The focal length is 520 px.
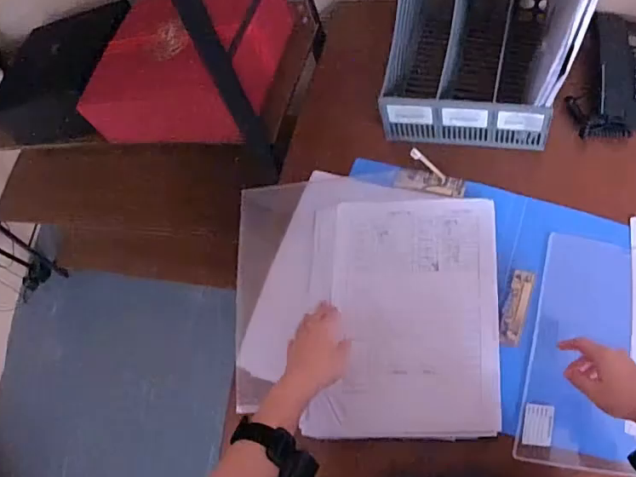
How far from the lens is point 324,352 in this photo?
0.560 metres

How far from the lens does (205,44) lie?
0.590m

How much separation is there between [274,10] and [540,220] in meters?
0.498

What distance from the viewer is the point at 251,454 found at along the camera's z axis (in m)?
0.429

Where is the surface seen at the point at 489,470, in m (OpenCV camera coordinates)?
(0.184, 0.260, 0.520)

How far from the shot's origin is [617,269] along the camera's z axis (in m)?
0.590

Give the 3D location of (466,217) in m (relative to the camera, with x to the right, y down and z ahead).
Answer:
(0.189, -0.029, 0.652)

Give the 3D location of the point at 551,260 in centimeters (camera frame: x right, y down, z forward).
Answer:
(29.5, 2.4, 61.7)

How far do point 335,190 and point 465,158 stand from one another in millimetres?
185

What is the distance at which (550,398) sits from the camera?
0.553m

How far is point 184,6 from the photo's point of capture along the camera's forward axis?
53.3cm

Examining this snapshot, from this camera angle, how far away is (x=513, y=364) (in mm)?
577

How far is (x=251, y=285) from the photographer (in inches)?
27.56

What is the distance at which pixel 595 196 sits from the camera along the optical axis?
24.92 inches
